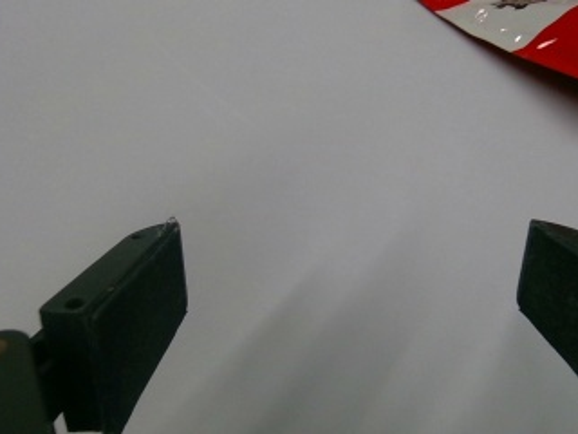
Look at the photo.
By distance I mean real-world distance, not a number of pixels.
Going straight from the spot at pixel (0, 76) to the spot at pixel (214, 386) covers 8.9 inches.
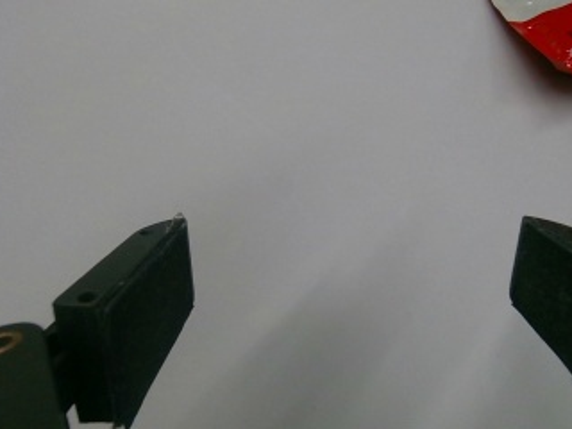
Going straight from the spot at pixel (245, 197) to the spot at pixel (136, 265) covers 4.2 inches.
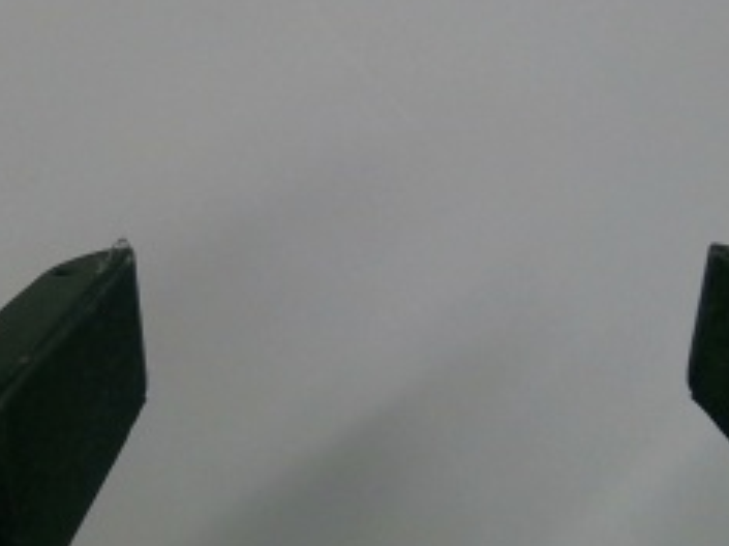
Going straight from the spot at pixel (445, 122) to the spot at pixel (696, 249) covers 3.2 inches.
